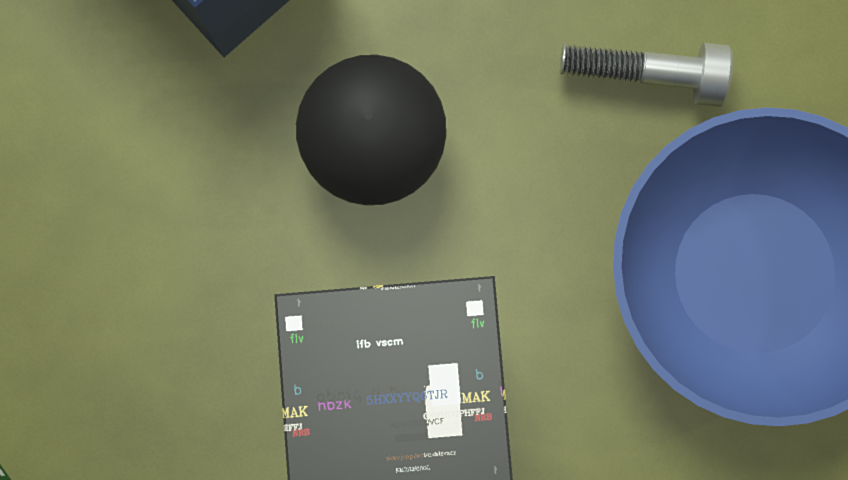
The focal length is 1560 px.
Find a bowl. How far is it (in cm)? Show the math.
Location: (743, 266)
Edge pixels: (730, 113), (730, 418)
Span in pixels = 418 − 113 = 305 px
Physical span ≈ 10.7 cm
Distance = focal length × physical span / span in pixels = 1560 × 10.7 / 305 = 54.7 cm
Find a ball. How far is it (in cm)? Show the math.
Location: (371, 129)
Edge pixels: (296, 130), (445, 130)
Span in pixels = 445 − 296 = 149 px
Physical span ≈ 5.2 cm
Distance = focal length × physical span / span in pixels = 1560 × 5.2 / 149 = 54.4 cm
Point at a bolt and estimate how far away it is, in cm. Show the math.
Location: (659, 69)
Edge pixels: (561, 58), (731, 76)
Span in pixels = √((731 − 561)² + (76 − 58)²) = 171 px
Physical span ≈ 6.2 cm
Distance = focal length × physical span / span in pixels = 1560 × 6.2 / 171 = 56.6 cm
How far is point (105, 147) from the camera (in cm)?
58.4
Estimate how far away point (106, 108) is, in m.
0.586
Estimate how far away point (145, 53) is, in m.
0.588
